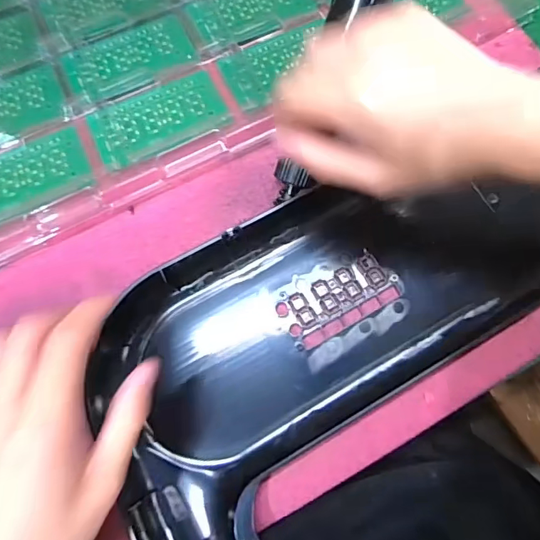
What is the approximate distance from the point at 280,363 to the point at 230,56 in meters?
0.250

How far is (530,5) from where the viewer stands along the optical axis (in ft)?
1.228

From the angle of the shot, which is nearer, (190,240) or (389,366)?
(389,366)

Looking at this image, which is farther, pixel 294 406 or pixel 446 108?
pixel 294 406

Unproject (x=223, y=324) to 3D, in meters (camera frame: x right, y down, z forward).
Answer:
(-0.031, 0.034, 0.343)

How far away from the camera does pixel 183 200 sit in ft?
1.218

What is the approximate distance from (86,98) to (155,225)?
0.413 feet

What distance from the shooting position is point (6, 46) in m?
0.404

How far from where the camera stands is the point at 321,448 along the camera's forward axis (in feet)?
1.090

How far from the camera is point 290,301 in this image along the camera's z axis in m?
0.345

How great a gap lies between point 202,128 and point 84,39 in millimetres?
141

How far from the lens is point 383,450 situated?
328mm

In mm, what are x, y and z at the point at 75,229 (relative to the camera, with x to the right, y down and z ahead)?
(-146, -35, 366)

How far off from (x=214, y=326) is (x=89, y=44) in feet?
0.877

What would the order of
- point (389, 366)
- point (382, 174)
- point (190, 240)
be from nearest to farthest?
point (382, 174), point (389, 366), point (190, 240)

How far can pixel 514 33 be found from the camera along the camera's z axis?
37.8cm

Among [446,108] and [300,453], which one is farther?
[300,453]

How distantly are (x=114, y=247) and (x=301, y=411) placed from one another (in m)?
0.181

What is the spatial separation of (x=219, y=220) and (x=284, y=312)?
0.088 m

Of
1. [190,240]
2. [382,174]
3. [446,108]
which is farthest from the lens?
[190,240]

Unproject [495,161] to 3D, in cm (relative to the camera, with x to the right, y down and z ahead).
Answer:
(11.1, -5.4, 22.0)

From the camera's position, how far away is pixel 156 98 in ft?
1.248

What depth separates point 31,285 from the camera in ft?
1.210
